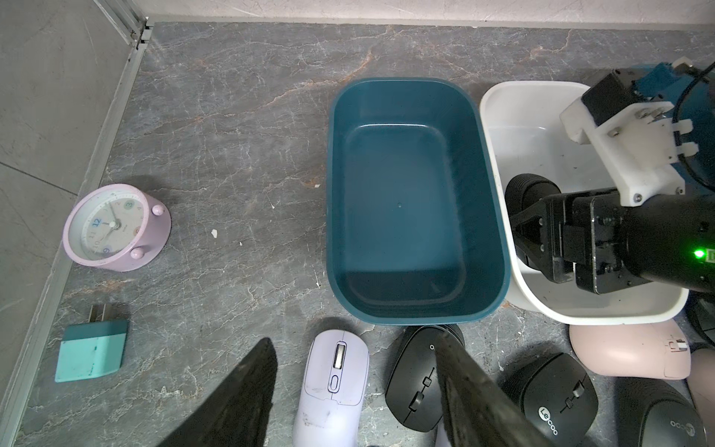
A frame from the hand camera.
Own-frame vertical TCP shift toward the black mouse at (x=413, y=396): down
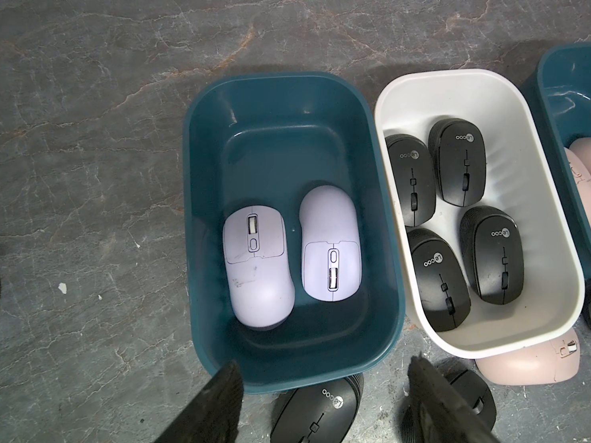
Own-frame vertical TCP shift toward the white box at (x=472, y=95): up
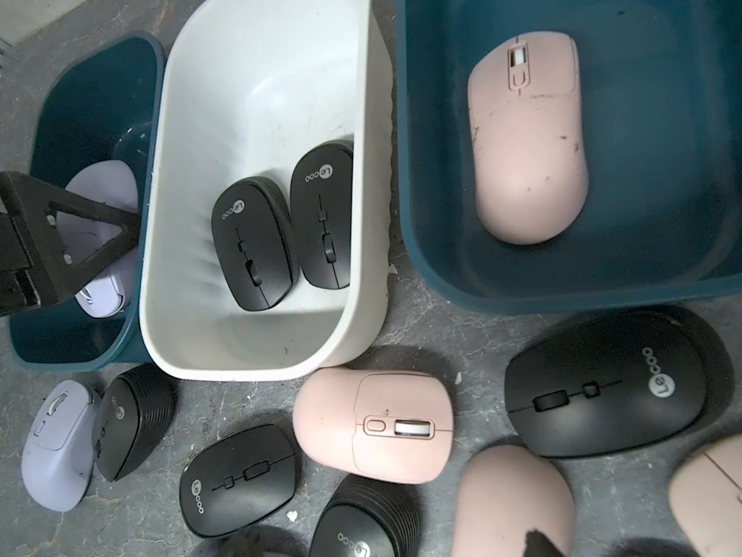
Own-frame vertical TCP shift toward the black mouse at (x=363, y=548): down
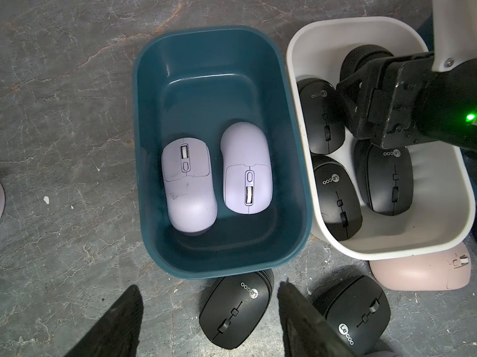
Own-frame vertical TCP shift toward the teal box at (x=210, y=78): up
